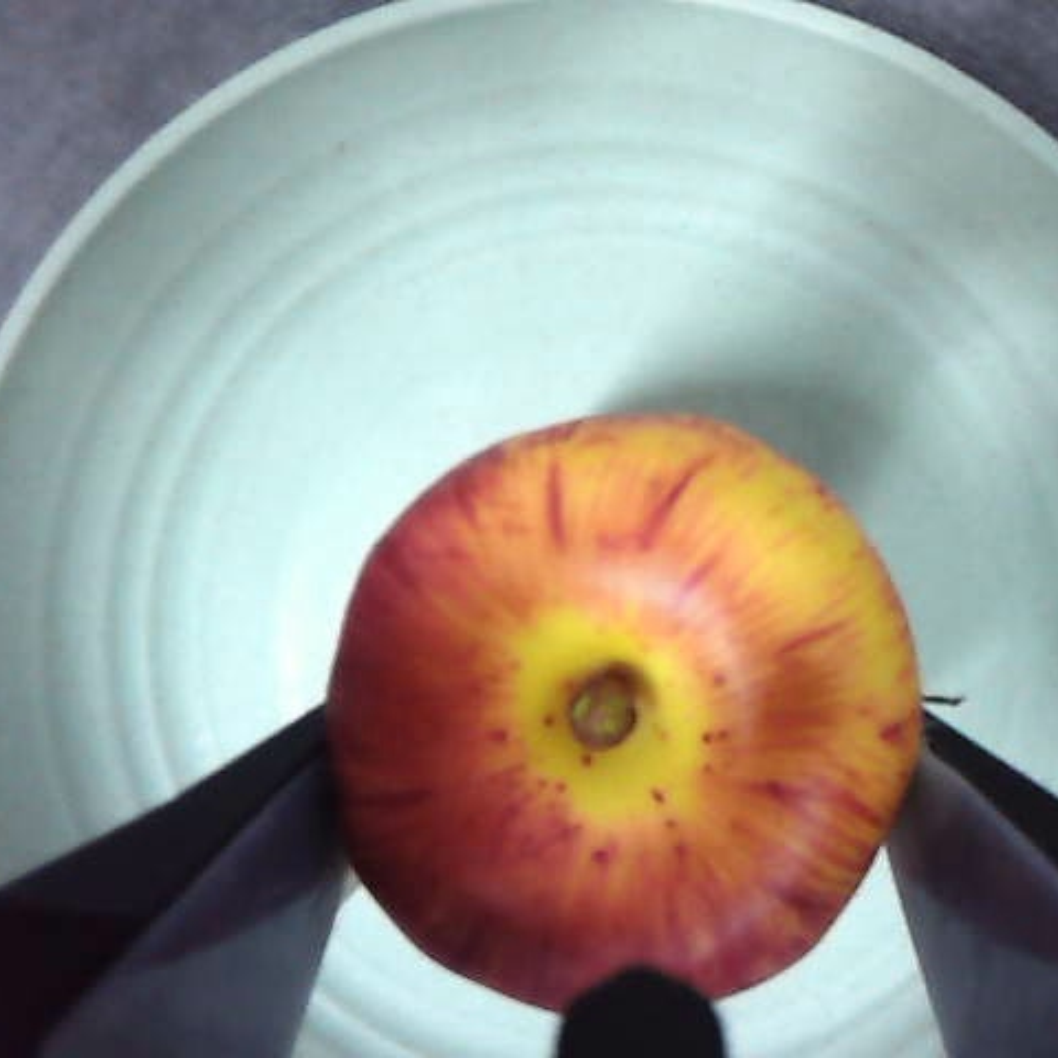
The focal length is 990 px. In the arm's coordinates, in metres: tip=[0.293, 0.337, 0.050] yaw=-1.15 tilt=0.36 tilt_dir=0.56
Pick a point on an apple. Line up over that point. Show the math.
Apple: pixel (620, 706)
Where the gripper would land: (624, 717)
Offset right in the picture ≈ 0.001 m
Offset up in the picture ≈ 0.008 m
Picture right, in the arm's axes = (cos(yaw), sin(yaw)) = (cos(-1.15), sin(-1.15)) = (0.408, -0.913)
Picture up, in the arm's axes = (-sin(yaw), cos(yaw)) = (0.913, 0.408)
Move = offset right × picture right + offset up × picture up = 0.001 × (0.408, -0.913) + 0.008 × (0.913, 0.408) = (0.008, 0.002) m
Goal = tip + move = (0.293, 0.337) + (0.008, 0.002) = (0.301, 0.339) m
Distance to move = √(0.008² + 0.002²) = 0.008 m
Lined up before moving (within 0.02 m)? 0.008 < 0.02, so yes
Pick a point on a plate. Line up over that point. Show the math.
Plate: pixel (190, 331)
Where the gripper would land: (624, 717)
Offset right in the picture ≈ -0.070 m
Offset up in the picture ≈ 0.055 m
Picture right, in the arm's axes = (cos(yaw), sin(yaw)) = (cos(-1.15), sin(-1.15)) = (0.408, -0.913)
Picture up, in the arm's axes = (-sin(yaw), cos(yaw)) = (0.913, 0.408)
Move = offset right × picture right + offset up × picture up = -0.070 × (0.408, -0.913) + 0.055 × (0.913, 0.408) = (0.022, 0.086) m
Goal = tip + move = (0.293, 0.337) + (0.022, 0.086) = (0.315, 0.423) m
Distance to move = √(0.022² + 0.086²) = 0.089 m
Lined up before moving (within 0.02 m)? 0.089 ≥ 0.02, so no
